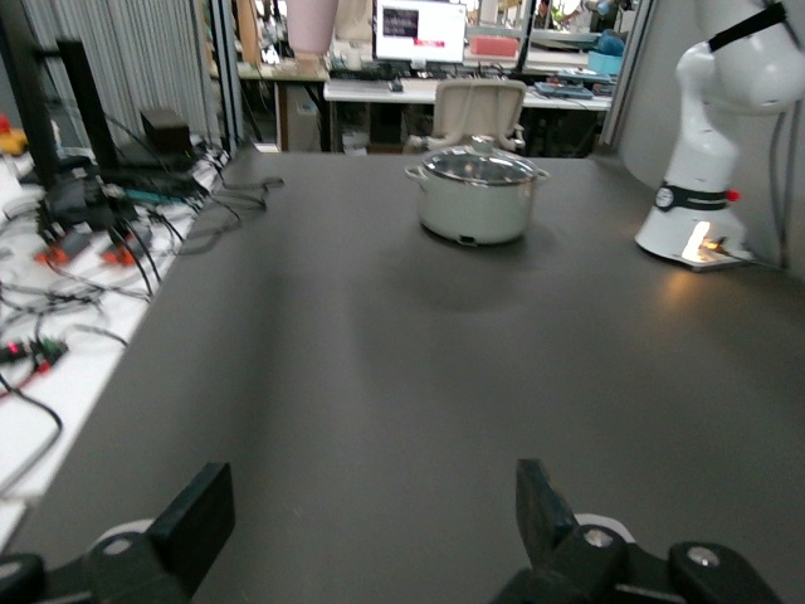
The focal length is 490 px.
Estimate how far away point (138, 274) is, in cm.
84.4
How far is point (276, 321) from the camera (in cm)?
74.5
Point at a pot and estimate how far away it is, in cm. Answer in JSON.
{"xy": [479, 188], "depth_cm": 91.3}
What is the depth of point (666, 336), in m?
0.756
